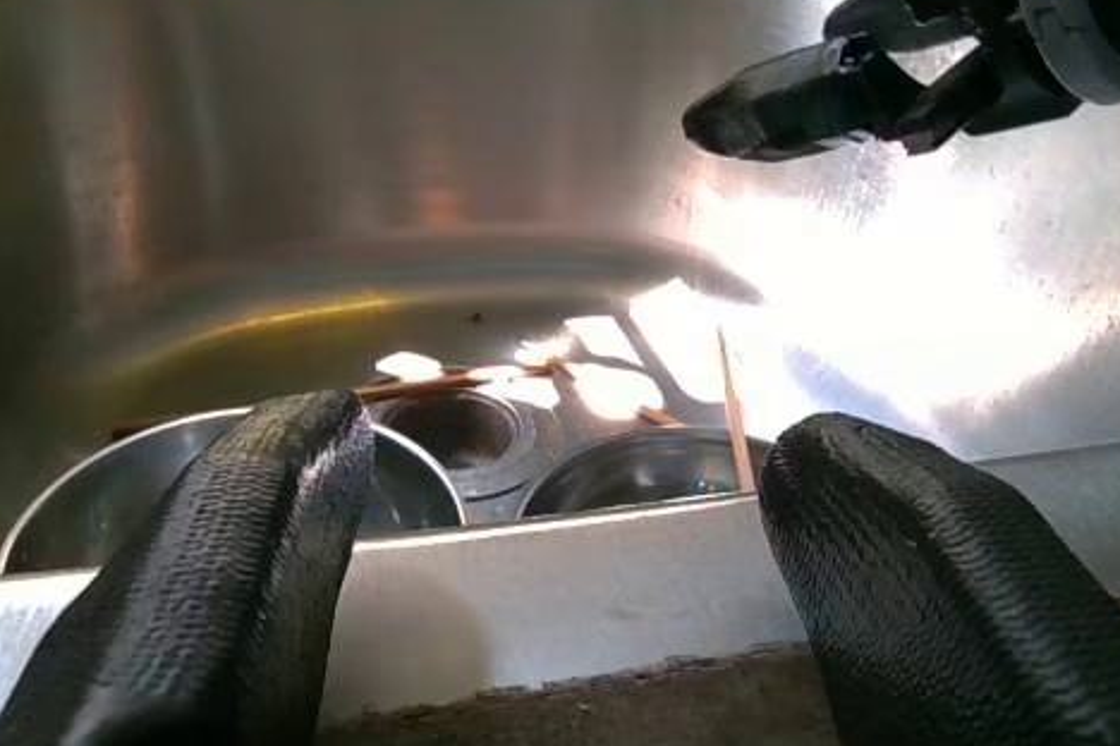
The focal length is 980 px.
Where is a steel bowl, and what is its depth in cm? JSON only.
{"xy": [656, 465], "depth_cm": 44.2}
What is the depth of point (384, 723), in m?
0.092
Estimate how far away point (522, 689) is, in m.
0.096
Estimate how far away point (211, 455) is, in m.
0.084
